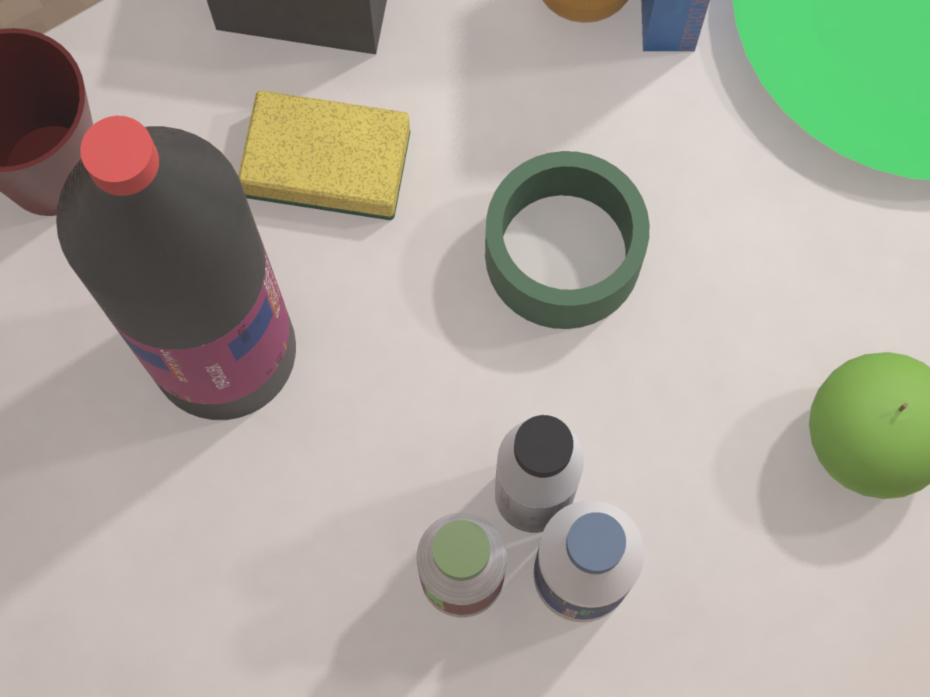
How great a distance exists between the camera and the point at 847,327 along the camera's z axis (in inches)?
39.23

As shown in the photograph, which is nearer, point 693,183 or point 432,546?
point 432,546

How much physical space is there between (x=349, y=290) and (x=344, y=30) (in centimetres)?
16.1

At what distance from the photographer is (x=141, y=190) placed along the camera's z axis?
0.707 meters

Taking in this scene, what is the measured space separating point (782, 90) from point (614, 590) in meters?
0.342

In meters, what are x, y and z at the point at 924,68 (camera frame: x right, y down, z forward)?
(0.288, -0.175, 1.038)

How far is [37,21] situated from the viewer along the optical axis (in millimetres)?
2076

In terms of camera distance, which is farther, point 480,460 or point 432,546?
point 480,460

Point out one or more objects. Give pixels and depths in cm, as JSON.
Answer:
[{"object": "bottle", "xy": [537, 472], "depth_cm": 83.6}]

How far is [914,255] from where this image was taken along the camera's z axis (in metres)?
1.009

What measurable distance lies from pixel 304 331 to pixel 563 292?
0.527 feet

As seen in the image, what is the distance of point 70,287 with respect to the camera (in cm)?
100.5

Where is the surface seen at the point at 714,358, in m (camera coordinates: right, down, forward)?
(0.149, 0.006, 0.991)

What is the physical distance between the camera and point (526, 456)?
2.744 ft

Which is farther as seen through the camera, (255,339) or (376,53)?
(376,53)

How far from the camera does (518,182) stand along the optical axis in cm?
97.1

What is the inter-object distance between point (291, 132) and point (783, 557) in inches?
15.17

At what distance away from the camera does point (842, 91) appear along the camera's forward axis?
3.380ft
